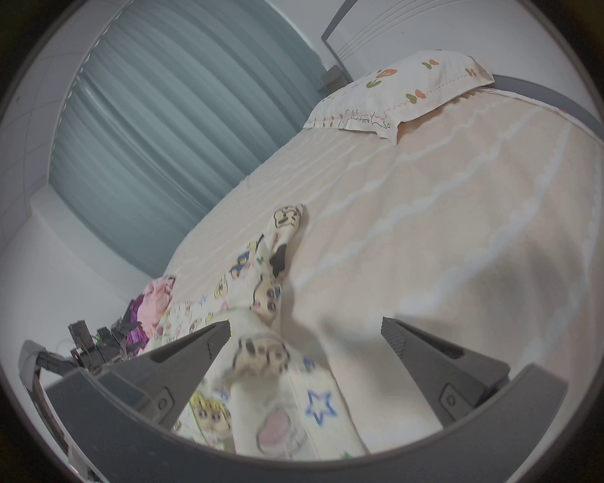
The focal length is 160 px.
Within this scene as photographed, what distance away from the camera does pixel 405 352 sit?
6.3 centimetres

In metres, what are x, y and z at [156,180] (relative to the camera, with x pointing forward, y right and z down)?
(1.176, -1.398, -0.589)

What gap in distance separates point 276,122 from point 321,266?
1.391 metres

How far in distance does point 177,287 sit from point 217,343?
1.973ft

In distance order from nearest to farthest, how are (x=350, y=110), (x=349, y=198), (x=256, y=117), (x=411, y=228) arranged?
1. (x=411, y=228)
2. (x=349, y=198)
3. (x=350, y=110)
4. (x=256, y=117)

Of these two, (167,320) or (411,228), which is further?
(167,320)

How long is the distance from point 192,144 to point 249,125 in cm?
50.9

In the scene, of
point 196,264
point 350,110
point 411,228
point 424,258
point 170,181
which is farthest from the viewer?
point 170,181

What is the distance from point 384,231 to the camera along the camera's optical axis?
142 millimetres

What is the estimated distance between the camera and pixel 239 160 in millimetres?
1253

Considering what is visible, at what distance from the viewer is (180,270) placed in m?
0.630

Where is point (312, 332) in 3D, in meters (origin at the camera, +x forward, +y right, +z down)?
(0.126, 0.009, 0.076)

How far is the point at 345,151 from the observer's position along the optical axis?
1.011ft

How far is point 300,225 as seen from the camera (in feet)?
0.775

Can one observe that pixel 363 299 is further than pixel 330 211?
No

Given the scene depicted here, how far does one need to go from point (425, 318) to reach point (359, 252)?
0.079 metres

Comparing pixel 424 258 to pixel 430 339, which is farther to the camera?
pixel 424 258

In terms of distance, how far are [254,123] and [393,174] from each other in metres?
1.349

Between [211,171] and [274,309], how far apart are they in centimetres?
152.0

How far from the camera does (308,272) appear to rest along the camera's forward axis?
16.9cm

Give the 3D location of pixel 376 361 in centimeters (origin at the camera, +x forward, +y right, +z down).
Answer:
(8.4, 4.8, 7.6)

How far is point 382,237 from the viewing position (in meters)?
0.139

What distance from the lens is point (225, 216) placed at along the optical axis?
630mm
